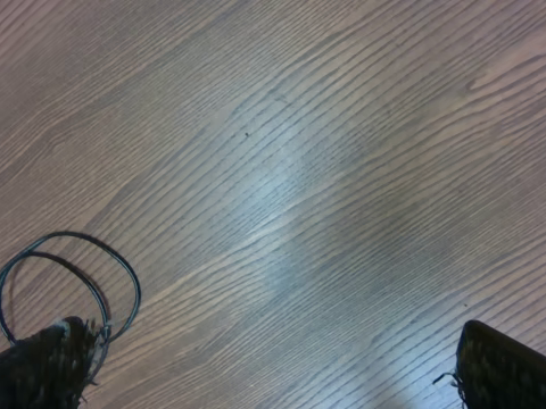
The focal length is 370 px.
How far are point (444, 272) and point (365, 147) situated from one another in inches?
6.00

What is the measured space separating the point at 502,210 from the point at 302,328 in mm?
240

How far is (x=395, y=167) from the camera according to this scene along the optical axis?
0.375 metres

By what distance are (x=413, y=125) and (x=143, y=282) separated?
1.096ft

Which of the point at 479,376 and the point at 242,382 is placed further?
the point at 242,382

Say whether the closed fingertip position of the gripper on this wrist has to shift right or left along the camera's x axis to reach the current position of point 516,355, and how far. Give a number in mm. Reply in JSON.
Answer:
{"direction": "right", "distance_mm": 48}

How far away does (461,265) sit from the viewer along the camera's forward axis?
0.374 meters

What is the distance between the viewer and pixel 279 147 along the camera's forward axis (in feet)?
1.269

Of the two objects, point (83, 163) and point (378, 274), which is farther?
point (83, 163)

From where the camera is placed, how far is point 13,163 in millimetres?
422

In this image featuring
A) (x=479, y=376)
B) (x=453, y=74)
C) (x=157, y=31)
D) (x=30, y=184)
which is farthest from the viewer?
(x=30, y=184)

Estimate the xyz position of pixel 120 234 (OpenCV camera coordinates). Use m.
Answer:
(-0.170, 0.033, 0.412)

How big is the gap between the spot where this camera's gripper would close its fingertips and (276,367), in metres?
0.339

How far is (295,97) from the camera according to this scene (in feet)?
1.253

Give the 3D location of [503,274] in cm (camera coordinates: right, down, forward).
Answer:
(23.6, 7.1, 37.0)

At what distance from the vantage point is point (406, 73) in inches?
14.48

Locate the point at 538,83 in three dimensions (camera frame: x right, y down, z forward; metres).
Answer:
(0.262, -0.119, 0.355)

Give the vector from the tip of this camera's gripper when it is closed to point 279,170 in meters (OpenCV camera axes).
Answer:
(0.005, -0.070, 0.293)

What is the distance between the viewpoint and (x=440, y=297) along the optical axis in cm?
37.8

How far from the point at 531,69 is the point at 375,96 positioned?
153 mm

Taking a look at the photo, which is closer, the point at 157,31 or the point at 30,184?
the point at 157,31

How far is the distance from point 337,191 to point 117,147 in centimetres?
24.3

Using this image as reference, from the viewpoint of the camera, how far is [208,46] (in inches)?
15.30

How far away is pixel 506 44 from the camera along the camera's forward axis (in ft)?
1.167

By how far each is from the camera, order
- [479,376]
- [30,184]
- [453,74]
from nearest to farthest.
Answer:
[479,376], [453,74], [30,184]

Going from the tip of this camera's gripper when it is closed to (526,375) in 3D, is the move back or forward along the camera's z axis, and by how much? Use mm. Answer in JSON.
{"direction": "back", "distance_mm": 25}

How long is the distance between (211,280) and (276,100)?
20.5 centimetres
